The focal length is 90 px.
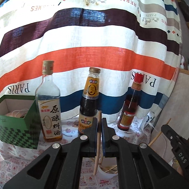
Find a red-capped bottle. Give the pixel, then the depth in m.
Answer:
(130, 107), 0.342 m

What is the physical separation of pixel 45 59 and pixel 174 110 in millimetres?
522

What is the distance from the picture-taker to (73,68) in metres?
0.248

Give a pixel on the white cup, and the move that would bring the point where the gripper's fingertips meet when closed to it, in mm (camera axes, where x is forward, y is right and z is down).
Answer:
(106, 173), offset (75, 33, 221)

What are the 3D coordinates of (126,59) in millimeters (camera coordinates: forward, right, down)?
(225, 87, -98)

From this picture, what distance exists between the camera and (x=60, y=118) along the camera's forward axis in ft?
0.803

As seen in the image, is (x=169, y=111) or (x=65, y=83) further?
(x=169, y=111)

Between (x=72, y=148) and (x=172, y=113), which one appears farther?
(x=172, y=113)

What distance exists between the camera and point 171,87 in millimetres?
282

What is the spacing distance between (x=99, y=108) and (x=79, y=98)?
2.98 inches

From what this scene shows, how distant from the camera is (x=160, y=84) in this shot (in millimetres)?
322

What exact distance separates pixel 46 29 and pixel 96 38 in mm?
154

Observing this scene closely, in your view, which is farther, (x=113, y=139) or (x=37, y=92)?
(x=37, y=92)

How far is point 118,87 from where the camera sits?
0.830 ft

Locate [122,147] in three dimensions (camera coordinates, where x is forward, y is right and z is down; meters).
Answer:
(0.063, 0.024, 0.045)

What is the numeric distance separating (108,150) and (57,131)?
0.237 metres

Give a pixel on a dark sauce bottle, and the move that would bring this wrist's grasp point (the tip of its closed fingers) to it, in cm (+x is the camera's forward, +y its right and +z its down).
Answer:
[89, 100], offset (13.5, -2.0, -2.1)

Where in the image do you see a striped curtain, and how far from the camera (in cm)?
(83, 55), 24.2 cm

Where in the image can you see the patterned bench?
(18, 152)

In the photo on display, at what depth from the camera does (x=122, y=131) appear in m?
0.365

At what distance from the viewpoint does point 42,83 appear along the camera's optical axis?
20.1 centimetres

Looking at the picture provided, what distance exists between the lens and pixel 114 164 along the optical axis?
0.854 ft

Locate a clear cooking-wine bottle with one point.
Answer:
[49, 104]
